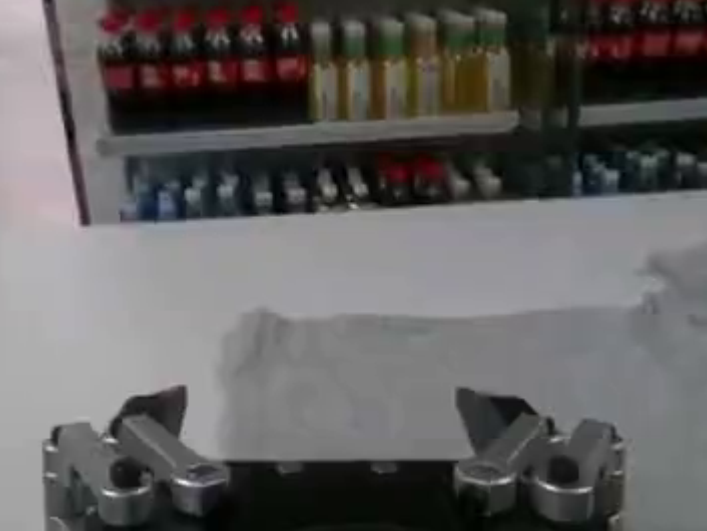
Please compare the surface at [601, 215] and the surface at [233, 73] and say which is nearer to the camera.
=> the surface at [601, 215]
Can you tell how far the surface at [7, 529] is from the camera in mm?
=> 291 mm
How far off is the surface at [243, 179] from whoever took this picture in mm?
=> 1553 mm
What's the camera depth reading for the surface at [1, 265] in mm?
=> 571 mm
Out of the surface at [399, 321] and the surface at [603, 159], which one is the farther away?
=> the surface at [603, 159]
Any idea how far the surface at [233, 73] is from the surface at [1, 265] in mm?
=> 854 mm
